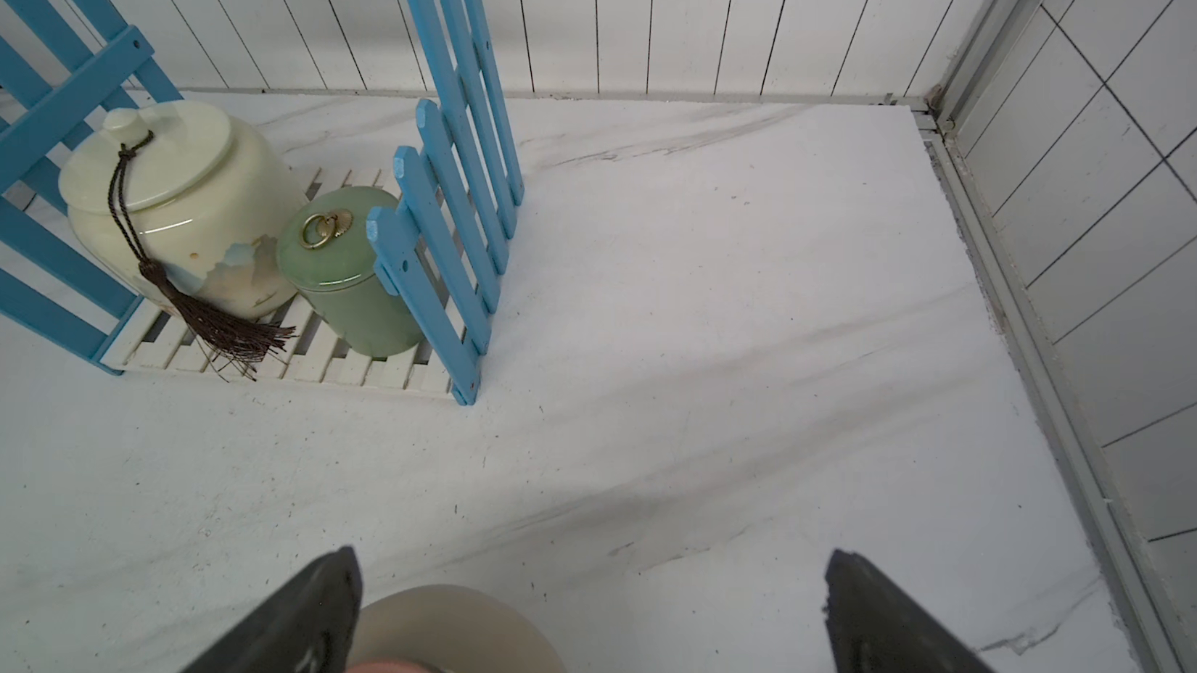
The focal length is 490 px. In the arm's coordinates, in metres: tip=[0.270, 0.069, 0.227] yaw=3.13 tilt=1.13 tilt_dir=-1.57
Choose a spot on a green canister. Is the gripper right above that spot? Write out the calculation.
Green canister: at (326, 256)
Spot straight below the gripper: (608, 666)
Error right in the picture ≈ -0.163 m
Error up in the picture ≈ 0.180 m
Picture right, in the arm's axes = (cos(yaw), sin(yaw)) = (cos(3.13), sin(3.13)) = (-1.000, 0.012)
Picture up, in the arm's axes = (-sin(yaw), cos(yaw)) = (-0.012, -1.000)
Move = error right * picture right + error up * picture up = -0.163 * (-1.000, 0.012) + 0.180 * (-0.012, -1.000) = (0.161, -0.182) m
New position = tip + move = (0.270, 0.069) + (0.161, -0.182) = (0.431, -0.113) m
Distance to move = sqrt(0.161^2 + (-0.182)^2) = 0.243 m
Lined up (within 0.02 m)? 0.243 >= 0.02, so no
